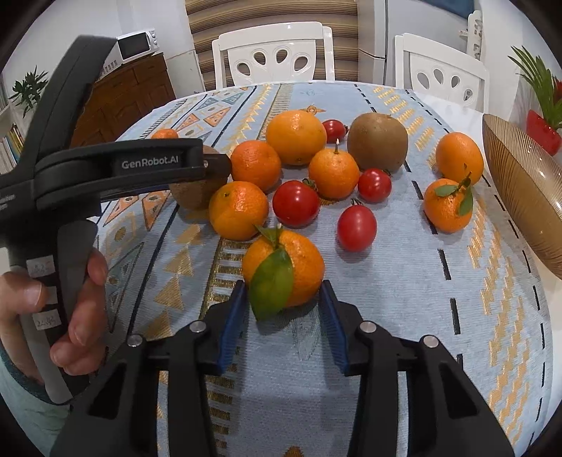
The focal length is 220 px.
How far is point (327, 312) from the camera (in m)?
0.098
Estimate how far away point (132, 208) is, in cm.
20.3
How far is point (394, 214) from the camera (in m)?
0.160
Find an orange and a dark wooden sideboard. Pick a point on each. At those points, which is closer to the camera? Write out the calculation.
Orange: pixel (239, 207), depth ≈ 13.8 cm
Dark wooden sideboard: pixel (129, 92), depth ≈ 93.4 cm
Depths: 13.8 < 93.4
Closer: orange
